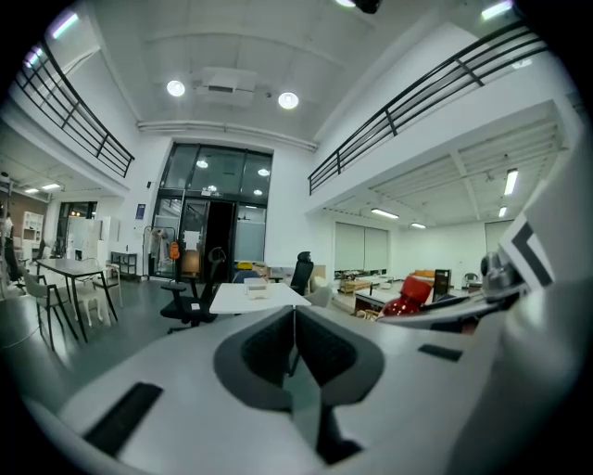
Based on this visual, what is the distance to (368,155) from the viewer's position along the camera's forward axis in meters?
2.11

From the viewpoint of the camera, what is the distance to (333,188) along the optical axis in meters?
3.10

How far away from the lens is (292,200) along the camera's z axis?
14.422ft

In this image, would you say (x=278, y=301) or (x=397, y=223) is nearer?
(x=278, y=301)

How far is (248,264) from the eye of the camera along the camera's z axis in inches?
147.09

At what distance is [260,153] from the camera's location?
4411 millimetres

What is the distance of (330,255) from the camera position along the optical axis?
15.516 ft

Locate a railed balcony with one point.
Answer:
(435,79)

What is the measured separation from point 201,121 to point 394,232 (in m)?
9.00

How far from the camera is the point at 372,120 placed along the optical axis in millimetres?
2014

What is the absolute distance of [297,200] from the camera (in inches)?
175.64

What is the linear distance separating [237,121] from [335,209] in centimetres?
433.1

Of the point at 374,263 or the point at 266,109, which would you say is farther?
the point at 374,263

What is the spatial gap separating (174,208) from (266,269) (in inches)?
129.07

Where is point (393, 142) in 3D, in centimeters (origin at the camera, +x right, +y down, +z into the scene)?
(149.1, -144.7, 161.5)

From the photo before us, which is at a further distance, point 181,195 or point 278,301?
point 181,195

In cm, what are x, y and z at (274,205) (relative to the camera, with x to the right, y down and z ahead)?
(-62.1, -99.0, 420.1)

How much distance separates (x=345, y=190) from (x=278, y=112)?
342.6 cm
